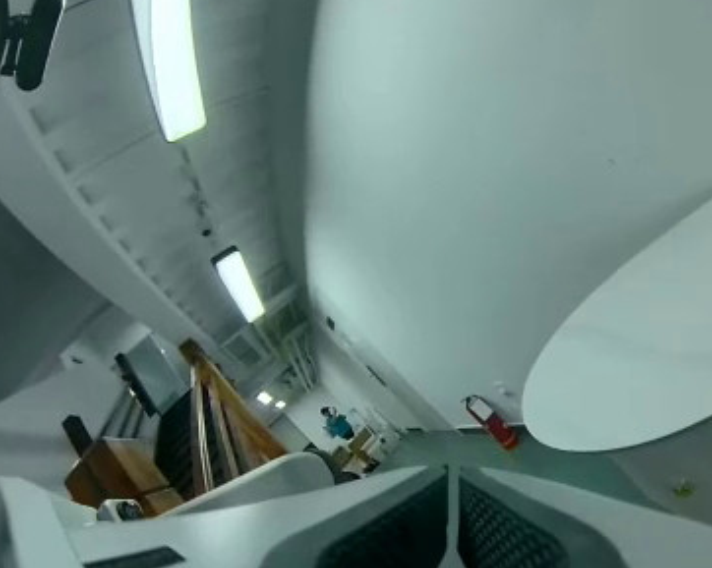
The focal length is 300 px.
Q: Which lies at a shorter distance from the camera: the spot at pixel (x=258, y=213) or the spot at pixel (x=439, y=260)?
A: Pretty sure it's the spot at pixel (x=439, y=260).
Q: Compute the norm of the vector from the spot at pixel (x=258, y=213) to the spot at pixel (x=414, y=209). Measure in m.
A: Straight line: 1.82 m.
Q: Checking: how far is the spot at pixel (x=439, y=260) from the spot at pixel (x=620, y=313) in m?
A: approx 0.99 m
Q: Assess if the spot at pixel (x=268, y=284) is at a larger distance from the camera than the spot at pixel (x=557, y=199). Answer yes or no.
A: Yes
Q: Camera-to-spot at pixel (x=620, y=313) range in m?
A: Looks like 0.41 m.
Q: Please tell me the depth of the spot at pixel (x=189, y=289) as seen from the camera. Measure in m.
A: It's about 2.77 m away.
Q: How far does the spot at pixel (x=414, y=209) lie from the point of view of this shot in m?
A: Maybe 1.32 m.
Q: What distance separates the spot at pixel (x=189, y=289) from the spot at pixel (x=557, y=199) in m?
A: Just about 2.94 m.
